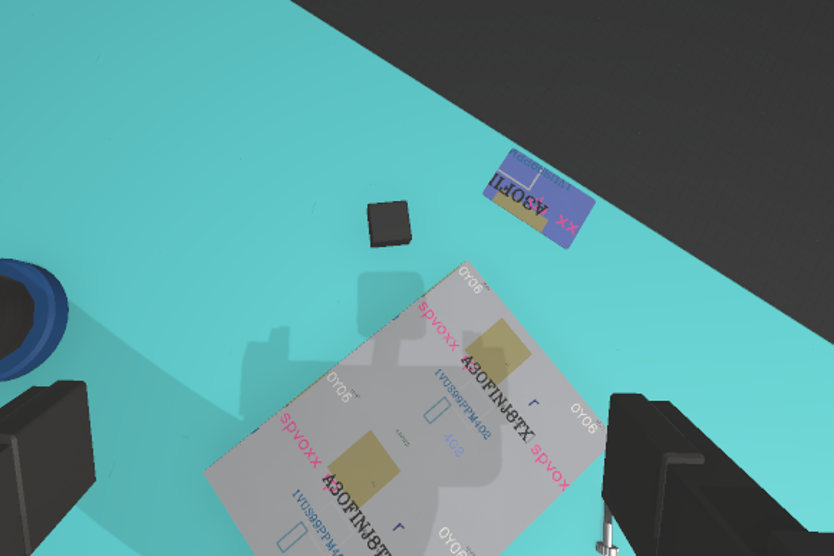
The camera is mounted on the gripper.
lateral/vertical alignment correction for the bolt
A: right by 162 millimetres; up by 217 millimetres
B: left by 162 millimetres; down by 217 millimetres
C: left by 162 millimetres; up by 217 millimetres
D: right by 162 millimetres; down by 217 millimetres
D: right by 162 millimetres; down by 217 millimetres
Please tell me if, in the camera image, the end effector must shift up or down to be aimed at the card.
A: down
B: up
B: up
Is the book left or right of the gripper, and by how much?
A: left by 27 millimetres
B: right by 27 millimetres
B: right by 27 millimetres
